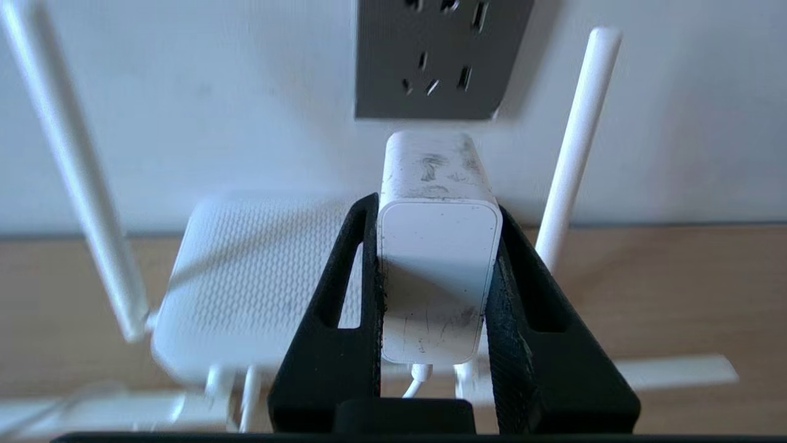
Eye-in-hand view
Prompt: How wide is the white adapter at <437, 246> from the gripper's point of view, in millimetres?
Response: around 30 millimetres

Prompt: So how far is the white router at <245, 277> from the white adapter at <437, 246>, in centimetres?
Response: around 18.5 centimetres

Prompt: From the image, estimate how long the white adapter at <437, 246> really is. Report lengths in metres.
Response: around 0.070 metres

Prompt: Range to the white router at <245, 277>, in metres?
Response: around 0.251 metres

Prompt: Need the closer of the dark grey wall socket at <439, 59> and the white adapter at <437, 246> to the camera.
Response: the white adapter

